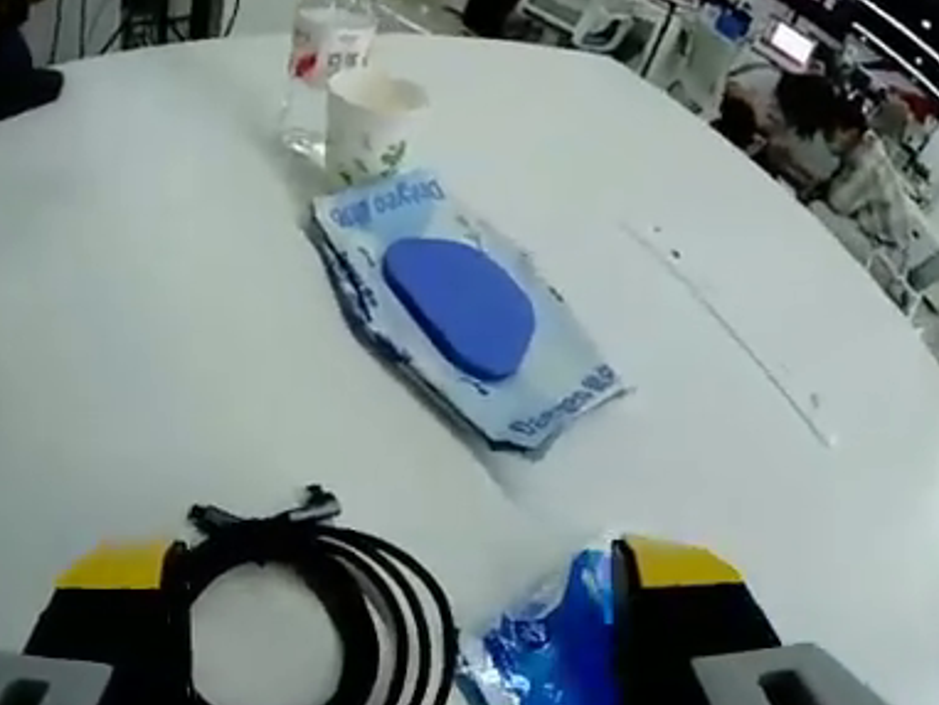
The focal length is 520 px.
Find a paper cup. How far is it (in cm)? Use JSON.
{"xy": [373, 109], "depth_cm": 31.6}
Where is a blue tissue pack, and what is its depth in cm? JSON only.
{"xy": [439, 294], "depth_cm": 31.0}
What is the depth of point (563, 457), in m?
0.268
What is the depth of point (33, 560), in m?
0.164
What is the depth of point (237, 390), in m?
0.250
